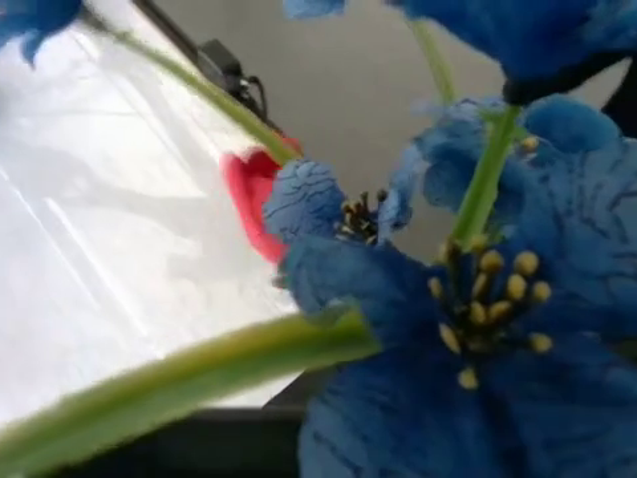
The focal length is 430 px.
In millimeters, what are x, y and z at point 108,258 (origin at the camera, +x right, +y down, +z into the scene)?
(-214, 20, 453)

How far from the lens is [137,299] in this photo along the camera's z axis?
1.441 feet

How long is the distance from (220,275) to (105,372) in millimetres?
138

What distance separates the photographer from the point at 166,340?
16.77 inches

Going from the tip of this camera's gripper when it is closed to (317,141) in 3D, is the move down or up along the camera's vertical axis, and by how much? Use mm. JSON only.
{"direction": "up", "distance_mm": 134}

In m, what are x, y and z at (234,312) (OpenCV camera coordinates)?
(-0.083, 0.074, 0.435)

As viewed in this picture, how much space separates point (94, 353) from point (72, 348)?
22 mm

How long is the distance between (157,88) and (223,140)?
0.11 meters

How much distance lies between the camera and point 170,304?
17.24 inches

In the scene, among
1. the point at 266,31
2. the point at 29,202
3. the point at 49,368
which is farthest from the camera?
the point at 266,31

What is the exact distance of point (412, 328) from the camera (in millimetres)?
75

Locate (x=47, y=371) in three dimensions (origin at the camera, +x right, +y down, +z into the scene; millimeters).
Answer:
(-253, 124, 417)

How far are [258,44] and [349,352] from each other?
54.9 centimetres

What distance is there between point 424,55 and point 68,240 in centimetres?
46.9

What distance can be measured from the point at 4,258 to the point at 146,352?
7.03 inches

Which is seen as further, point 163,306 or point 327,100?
point 327,100

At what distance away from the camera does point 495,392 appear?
61mm

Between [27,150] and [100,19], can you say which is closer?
[27,150]

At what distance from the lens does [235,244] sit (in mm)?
458

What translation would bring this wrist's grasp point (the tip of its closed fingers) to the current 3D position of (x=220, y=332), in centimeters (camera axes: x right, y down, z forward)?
(-11.3, 7.2, 32.0)

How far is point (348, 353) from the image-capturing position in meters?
0.08

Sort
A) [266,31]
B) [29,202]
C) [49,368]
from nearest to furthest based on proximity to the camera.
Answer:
[49,368] < [29,202] < [266,31]

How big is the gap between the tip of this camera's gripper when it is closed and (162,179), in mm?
428

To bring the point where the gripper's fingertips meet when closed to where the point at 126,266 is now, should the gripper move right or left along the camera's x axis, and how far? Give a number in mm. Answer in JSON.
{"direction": "left", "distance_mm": 212}

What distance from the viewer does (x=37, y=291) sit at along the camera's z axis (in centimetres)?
44.2

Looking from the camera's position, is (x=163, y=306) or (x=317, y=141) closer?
(x=163, y=306)

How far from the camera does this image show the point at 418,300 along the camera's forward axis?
76 mm
